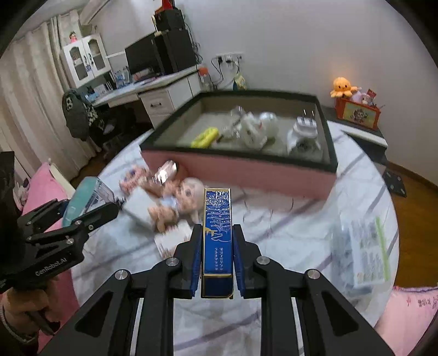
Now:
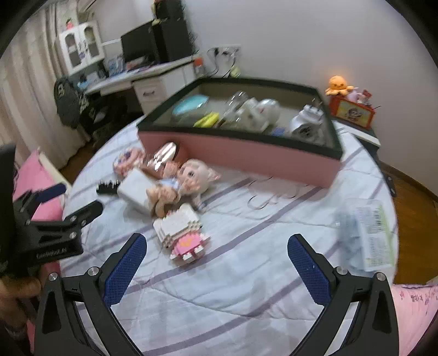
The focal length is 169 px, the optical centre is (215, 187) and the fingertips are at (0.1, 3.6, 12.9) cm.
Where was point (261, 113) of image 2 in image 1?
[259, 128]
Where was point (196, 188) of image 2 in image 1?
[193, 207]
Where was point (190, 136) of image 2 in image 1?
[188, 155]
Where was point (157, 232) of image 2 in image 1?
[157, 246]
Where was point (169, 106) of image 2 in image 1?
[170, 124]
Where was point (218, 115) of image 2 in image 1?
[217, 130]
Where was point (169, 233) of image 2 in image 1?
[167, 247]
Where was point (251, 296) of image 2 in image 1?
[242, 306]
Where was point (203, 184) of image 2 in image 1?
[199, 202]
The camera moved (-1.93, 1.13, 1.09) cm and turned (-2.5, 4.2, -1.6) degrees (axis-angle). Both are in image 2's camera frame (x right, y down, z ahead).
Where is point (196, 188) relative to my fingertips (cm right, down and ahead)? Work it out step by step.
Same point in image 1: (193, 207)
Lens distortion: small
Without the rotation = (193, 207) rotated by (2.5, -4.2, 1.6) degrees = (180, 199)
Shift in x = 180 - 196 = -16 px
Pixels from centre = 180 - 215 = -35 px
Depth = (focal length * move right - pixels from centre * move ahead) / shift = (169 * (-1.93) - (-35) * 1.09) / (-16) = (-326.17 - (-38.15)) / (-16) = -288.02 / (-16) = 18.0 cm
Right of the camera = (x - centre x) * depth / focal length = (196 - 215) * 18.0 / 169 = -2.0 cm
Down from the camera = (y - centre y) * depth / focal length = (188 - 187) * 18.0 / 169 = 0.1 cm
From the fingertips = (right, down, depth) - fingertips = (-2.0, 0.1, 18.0) - (0.1, 3.6, 12.9) = (-2.1, -3.5, 5.1) cm
Would closing now pinch that exact spot? no
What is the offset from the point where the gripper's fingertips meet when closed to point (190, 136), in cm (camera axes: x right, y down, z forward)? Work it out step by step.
Same point in image 1: (188, 155)
Lens distortion: small
Without the rotation = (188, 155) rotated by (2.5, -4.2, 1.6) degrees = (176, 146)
Shift in x = 176 - 190 = -14 px
Pixels from centre = 176 - 215 = -39 px
Depth = (focal length * move right - pixels from centre * move ahead) / shift = (169 * (-1.93) - (-39) * 1.09) / (-14) = (-326.17 - (-42.51)) / (-14) = -283.66 / (-14) = 20.3 cm
Right of the camera: about -3.2 cm
Down from the camera: about -6.4 cm
From the fingertips = (right, down, depth) - fingertips = (-3.2, -6.4, 20.3) - (0.1, 3.6, 12.9) = (-3.3, -10.0, 7.4) cm
Would closing now pinch that exact spot? no
